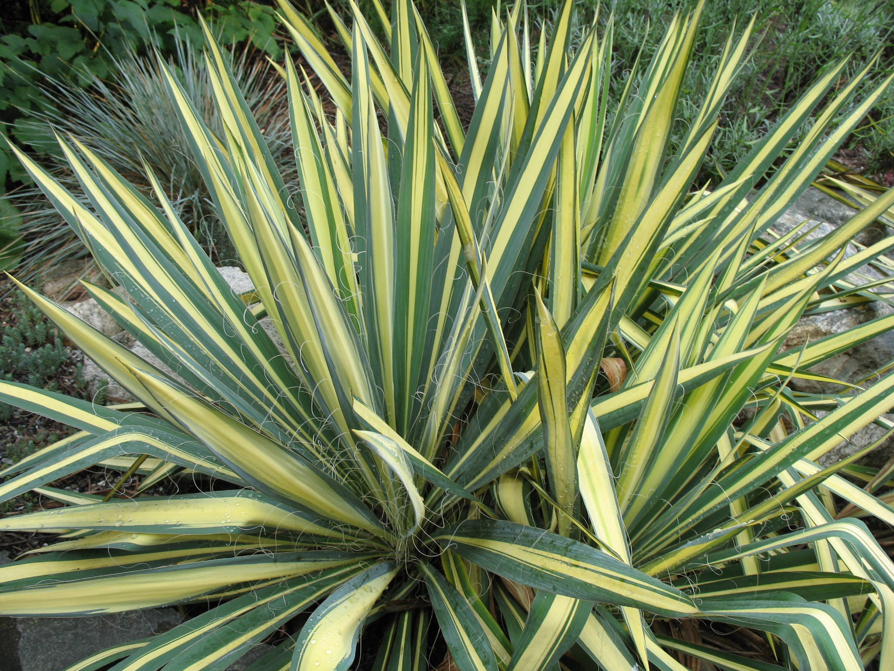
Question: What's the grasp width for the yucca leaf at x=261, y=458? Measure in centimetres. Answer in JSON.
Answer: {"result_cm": 5}

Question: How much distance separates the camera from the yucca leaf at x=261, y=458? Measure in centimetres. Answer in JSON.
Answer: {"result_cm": 81}

